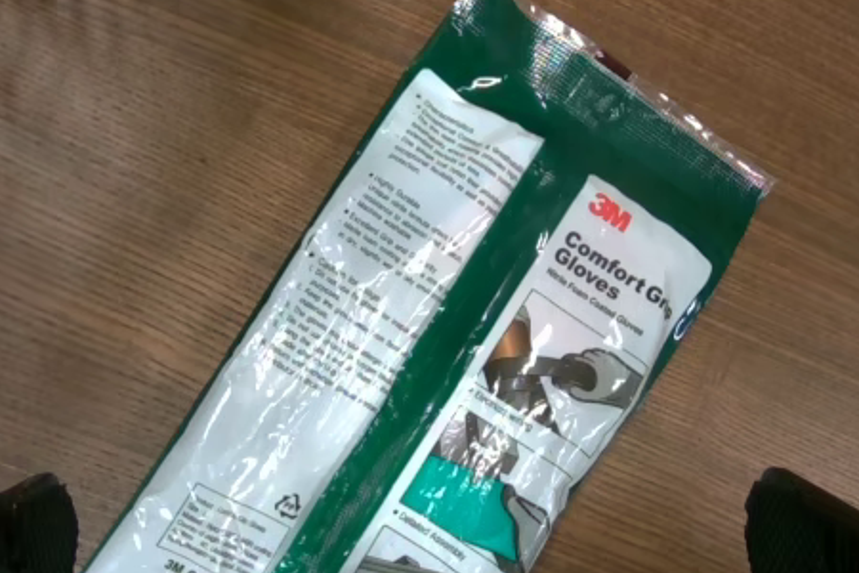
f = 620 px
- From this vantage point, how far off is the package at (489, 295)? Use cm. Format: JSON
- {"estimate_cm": 22.0}
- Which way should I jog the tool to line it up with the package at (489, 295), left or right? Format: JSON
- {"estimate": "right"}
